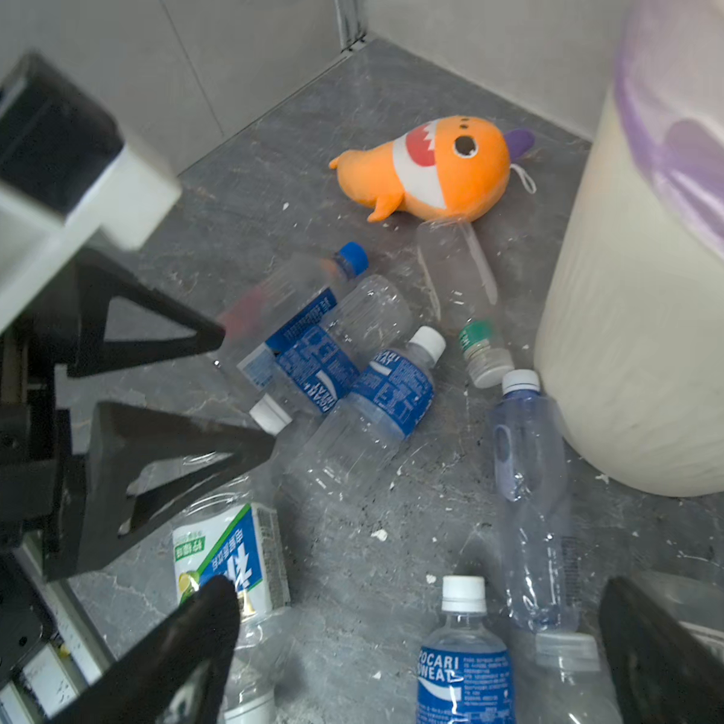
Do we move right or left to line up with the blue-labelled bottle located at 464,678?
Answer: right
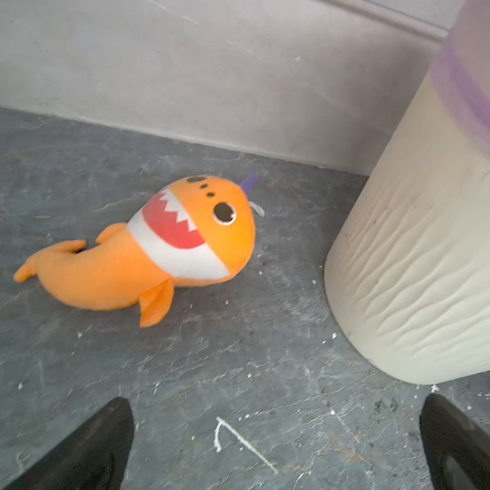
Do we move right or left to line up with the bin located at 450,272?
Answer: right
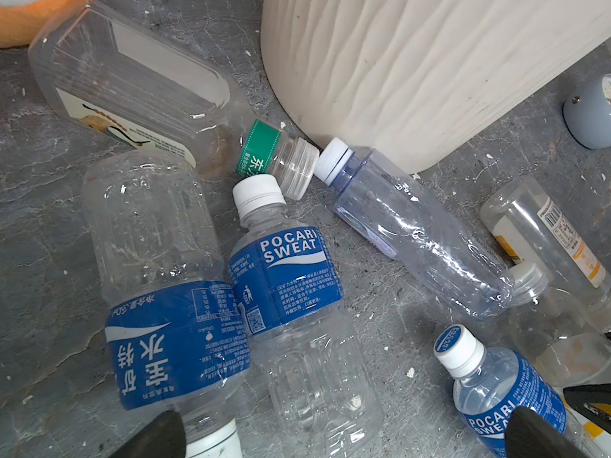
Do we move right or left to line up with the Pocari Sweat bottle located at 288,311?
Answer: left
